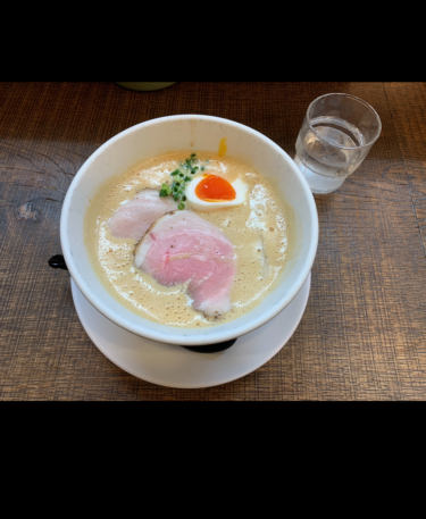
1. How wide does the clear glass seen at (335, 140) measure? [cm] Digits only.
6.7
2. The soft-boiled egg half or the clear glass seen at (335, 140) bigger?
clear glass
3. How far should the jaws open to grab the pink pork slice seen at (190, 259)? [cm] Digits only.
6.2
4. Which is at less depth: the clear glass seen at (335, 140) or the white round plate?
white round plate
